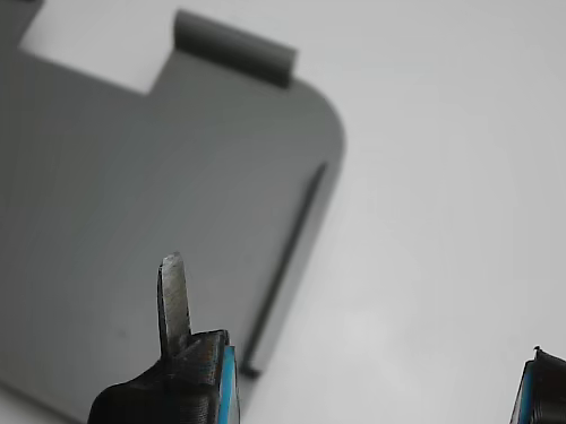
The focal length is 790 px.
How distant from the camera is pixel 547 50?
421 millimetres

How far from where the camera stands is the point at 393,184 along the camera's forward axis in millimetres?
377

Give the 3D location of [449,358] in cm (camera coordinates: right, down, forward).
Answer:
(7.7, 6.8, 35.0)

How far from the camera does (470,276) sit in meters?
0.37

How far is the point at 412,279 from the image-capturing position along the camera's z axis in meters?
0.36

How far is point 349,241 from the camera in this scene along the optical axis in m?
0.36

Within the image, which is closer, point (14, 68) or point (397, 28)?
point (14, 68)

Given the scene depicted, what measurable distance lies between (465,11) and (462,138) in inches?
3.25

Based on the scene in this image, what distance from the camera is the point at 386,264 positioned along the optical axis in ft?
1.19

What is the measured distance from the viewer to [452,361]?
35.0 cm

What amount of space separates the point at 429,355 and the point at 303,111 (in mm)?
125

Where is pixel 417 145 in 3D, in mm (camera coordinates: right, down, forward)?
(67, -33, 387)

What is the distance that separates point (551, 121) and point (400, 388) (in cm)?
17.1

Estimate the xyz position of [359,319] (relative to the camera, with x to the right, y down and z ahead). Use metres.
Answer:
(0.034, 0.049, 0.351)

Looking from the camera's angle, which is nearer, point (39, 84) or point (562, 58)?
point (39, 84)

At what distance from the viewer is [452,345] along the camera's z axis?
0.35 m

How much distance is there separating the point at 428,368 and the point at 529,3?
22.8 centimetres

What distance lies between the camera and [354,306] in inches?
13.90

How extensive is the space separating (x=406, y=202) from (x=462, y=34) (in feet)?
0.36

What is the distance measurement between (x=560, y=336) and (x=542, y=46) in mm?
169
